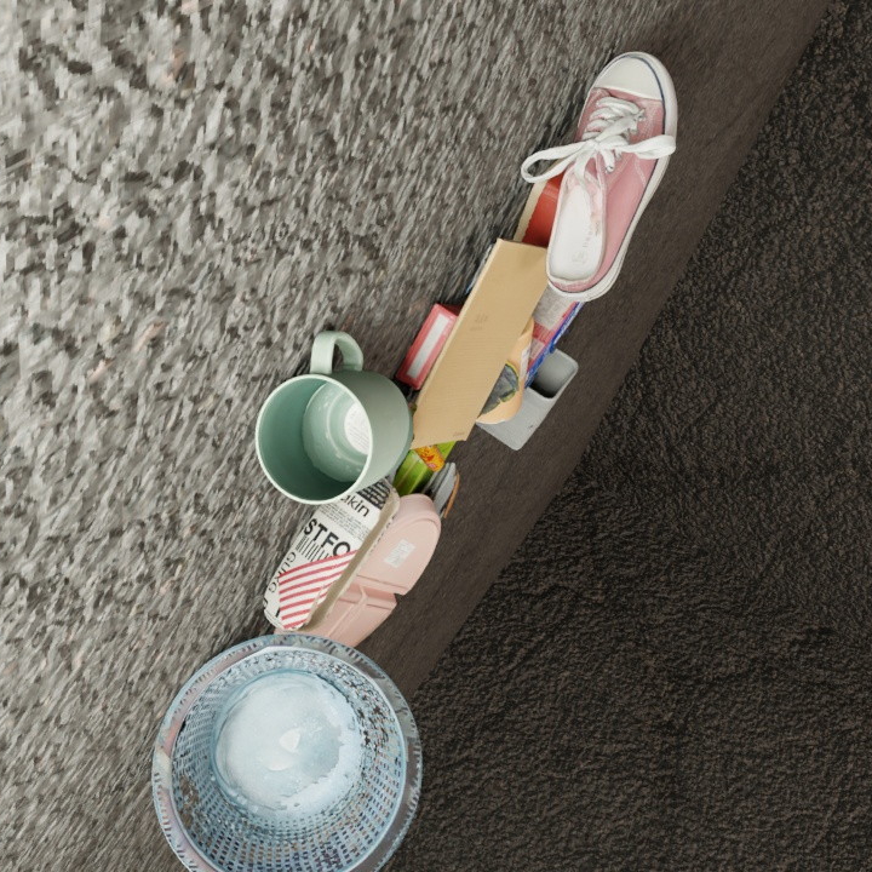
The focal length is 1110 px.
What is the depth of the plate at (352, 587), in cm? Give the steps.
Opposite edges: (428, 497), (314, 636)
Real span across the view: about 18.5 cm
Span in the image = sqrt((428 - 314)^2 + (636 - 497)^2) = 180 px
Distance from the camera = focal length * real span / span in the image = 1110 * 18.5 / 180 = 114.1 cm
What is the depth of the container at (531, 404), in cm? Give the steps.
Opposite edges: (494, 438), (575, 360)
Real span across the view: about 14.1 cm
Span in the image = sqrt((575 - 494)^2 + (438 - 360)^2) = 112 px
Distance from the camera = focal length * real span / span in the image = 1110 * 14.1 / 112 = 139.7 cm
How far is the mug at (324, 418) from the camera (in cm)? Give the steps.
Opposite edges: (380, 373), (283, 495)
Real span across the view: about 10.6 cm
Span in the image = sqrt((380 - 283)^2 + (495 - 373)^2) = 156 px
Distance from the camera = focal length * real span / span in the image = 1110 * 10.6 / 156 = 75.4 cm
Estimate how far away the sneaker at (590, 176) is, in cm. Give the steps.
Opposite edges: (654, 56), (550, 285)
Real span across the view: about 22.1 cm
Span in the image = sqrt((654 - 550)^2 + (285 - 56)^2) = 252 px
Distance from the camera = focal length * real span / span in the image = 1110 * 22.1 / 252 = 97.3 cm
